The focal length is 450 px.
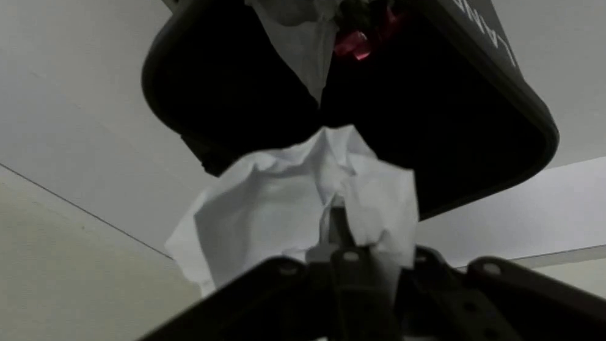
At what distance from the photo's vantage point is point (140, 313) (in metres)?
0.526

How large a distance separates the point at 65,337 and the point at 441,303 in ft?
1.550

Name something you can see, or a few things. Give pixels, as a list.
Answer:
- glossy red scrap (354,45)

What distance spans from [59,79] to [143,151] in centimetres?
12.4

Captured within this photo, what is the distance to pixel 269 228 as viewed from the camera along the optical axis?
0.557 ft

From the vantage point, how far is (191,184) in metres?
0.569

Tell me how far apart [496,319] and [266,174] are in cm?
9.4

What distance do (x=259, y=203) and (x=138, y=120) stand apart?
1.125ft

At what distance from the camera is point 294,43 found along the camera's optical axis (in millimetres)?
277

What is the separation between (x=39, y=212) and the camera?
0.456m

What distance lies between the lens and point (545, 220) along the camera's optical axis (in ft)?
1.732

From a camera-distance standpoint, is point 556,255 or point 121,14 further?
point 556,255

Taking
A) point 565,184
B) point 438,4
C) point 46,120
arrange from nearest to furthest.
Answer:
point 438,4 → point 46,120 → point 565,184

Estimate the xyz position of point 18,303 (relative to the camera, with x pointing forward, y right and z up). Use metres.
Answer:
(0.423, -0.282, -0.132)

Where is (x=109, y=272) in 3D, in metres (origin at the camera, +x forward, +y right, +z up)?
(0.506, -0.227, -0.119)

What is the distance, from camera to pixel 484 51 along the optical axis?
19.6 cm

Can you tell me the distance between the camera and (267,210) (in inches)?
6.70

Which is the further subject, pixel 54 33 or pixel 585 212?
pixel 585 212
